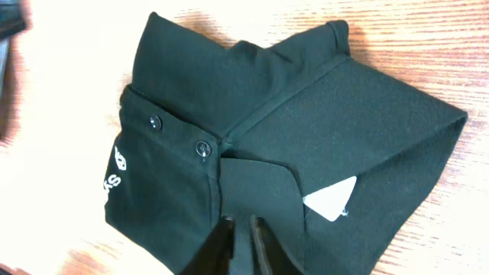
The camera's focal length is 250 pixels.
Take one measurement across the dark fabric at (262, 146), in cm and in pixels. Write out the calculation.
Actual size ≈ 24.9 cm
Edge pixels: (115, 140), (449, 154)
Apparent size = sqrt((449 - 115)^2 + (154 - 140)^2) = 334 px
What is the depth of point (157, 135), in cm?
20.2
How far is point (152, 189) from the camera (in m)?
0.221
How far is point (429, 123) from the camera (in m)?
0.133
